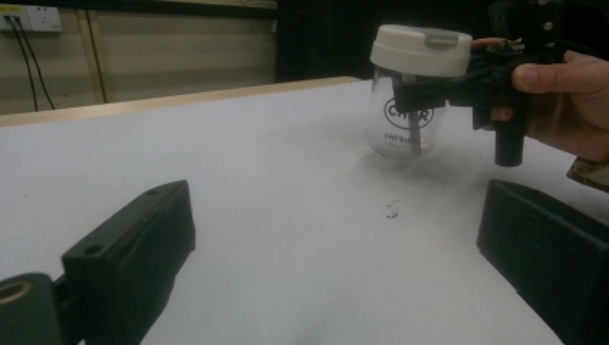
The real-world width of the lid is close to 0.035 metres.
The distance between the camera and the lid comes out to 0.250 metres.
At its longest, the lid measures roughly 0.078 metres.
